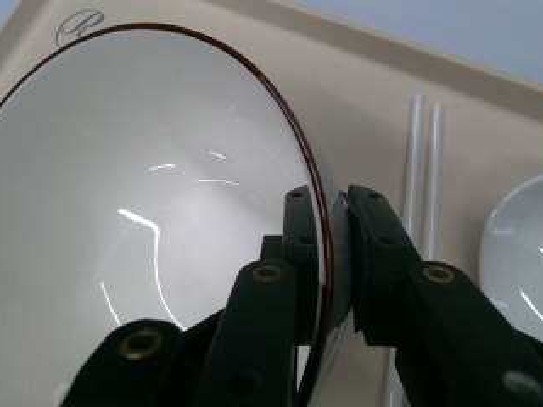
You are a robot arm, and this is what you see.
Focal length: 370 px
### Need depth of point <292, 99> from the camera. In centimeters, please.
17.4

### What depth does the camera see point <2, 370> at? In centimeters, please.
14.7

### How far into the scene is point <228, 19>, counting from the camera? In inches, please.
7.8

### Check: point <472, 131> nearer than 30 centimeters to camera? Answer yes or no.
yes

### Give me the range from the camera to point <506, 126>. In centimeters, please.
13.8

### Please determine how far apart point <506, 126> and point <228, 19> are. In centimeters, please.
14.7

